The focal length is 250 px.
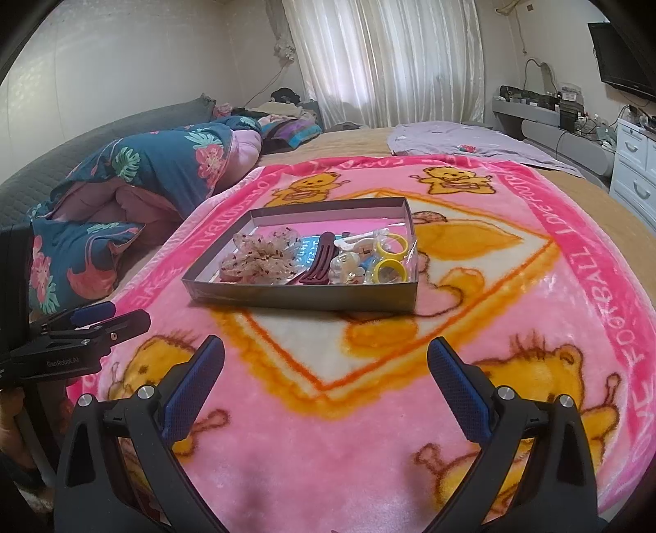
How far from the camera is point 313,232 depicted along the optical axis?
1.408 feet

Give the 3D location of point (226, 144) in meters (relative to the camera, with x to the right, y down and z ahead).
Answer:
(-0.312, -0.393, 0.679)

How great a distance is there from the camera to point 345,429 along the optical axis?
0.161m

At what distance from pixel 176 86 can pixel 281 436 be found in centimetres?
251.5

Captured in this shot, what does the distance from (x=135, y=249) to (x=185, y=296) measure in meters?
0.440

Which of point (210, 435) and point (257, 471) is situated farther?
point (210, 435)

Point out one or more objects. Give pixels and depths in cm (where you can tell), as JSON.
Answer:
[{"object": "lace bow", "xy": [263, 256]}, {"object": "shallow box", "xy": [304, 293], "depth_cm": 26.2}, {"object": "pink blanket", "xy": [369, 451], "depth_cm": 14.3}]

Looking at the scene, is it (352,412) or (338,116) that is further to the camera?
(338,116)

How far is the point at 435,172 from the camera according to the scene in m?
0.587

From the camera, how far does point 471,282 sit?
26.2 cm

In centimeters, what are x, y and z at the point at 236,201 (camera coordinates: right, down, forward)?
(-25.1, -19.4, 66.6)

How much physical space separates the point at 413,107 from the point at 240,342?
2.819 meters

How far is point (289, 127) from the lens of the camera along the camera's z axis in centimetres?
131.0

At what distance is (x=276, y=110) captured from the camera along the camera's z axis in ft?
6.754

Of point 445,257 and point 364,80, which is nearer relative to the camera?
point 445,257

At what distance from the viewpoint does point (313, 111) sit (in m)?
2.252

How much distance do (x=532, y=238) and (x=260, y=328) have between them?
1.370 ft

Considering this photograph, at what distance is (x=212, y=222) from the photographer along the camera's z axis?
57.6 centimetres
